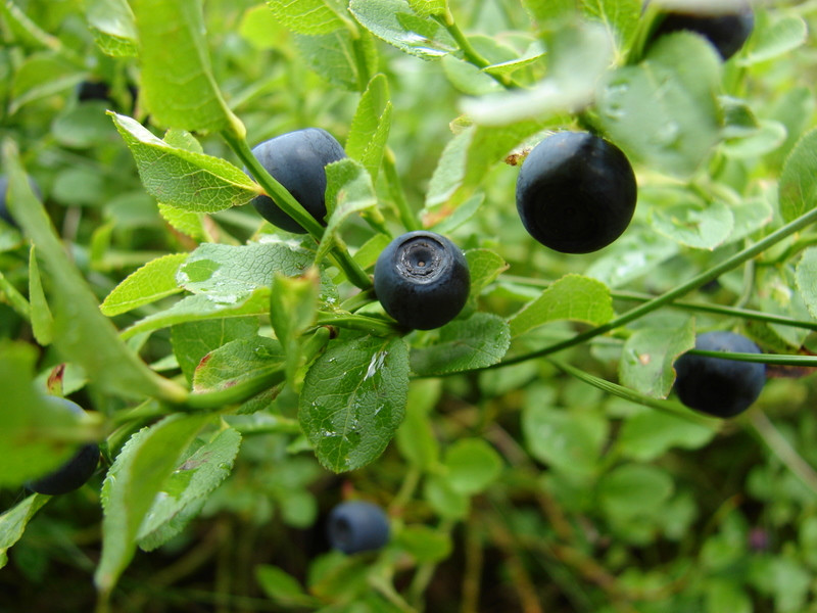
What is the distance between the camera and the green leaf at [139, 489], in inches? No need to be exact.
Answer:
2 in.
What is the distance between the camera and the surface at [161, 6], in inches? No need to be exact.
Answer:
2 in.
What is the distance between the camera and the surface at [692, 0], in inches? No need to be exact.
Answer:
2 in.
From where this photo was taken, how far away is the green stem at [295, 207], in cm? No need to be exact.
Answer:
6 cm.
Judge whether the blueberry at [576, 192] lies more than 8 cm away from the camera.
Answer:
No.
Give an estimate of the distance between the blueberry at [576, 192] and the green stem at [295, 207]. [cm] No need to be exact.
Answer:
2 cm.
